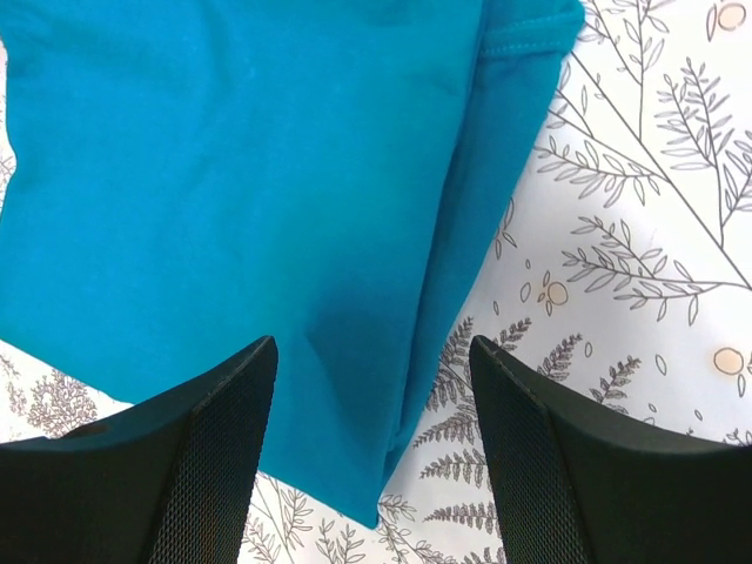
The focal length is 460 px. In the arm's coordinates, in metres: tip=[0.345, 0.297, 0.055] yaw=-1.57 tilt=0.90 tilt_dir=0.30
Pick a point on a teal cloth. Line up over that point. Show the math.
Teal cloth: pixel (290, 170)
Where the gripper would land: (384, 341)
Gap right in the image ≈ -0.036 m
Gap up in the image ≈ 0.062 m
Image right, in the arm's axes = (cos(yaw), sin(yaw)) = (cos(-1.57), sin(-1.57)) = (0.001, -1.000)
Image up, in the arm's axes = (-sin(yaw), cos(yaw)) = (1.000, 0.001)
Move = gap right × image right + gap up × image up = -0.036 × (0.001, -1.000) + 0.062 × (1.000, 0.001) = (0.062, 0.036) m
New position = tip + move = (0.345, 0.297) + (0.062, 0.036) = (0.407, 0.333) m
Distance to move = √(0.062² + 0.036²) = 0.072 m
Lined up already (within 0.02 m)? 0.072 ≥ 0.02, so no
